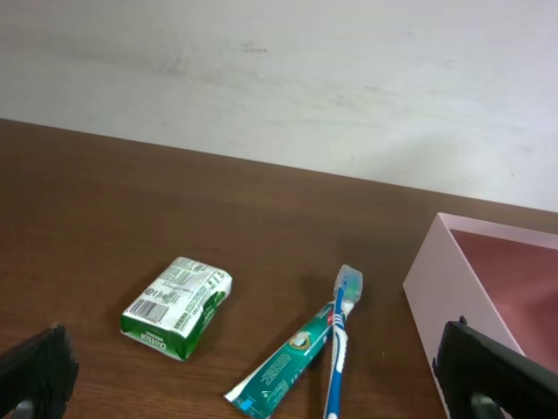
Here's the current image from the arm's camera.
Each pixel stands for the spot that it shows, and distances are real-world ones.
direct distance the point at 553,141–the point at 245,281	55.0 cm
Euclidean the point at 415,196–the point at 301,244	27.3 cm
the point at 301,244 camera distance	44.0 cm
